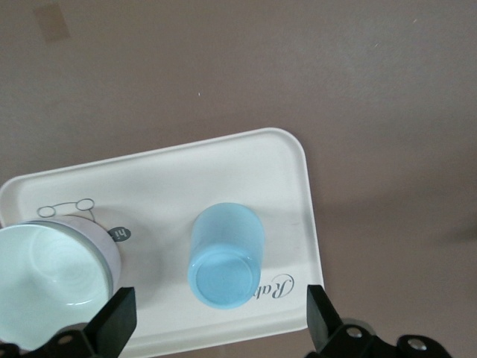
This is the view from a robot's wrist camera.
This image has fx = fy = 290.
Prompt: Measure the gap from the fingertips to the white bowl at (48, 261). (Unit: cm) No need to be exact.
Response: ~22 cm

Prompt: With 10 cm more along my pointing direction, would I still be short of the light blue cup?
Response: no

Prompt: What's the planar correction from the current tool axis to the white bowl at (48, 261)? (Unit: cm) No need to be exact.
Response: 18 cm to the left, 3 cm down

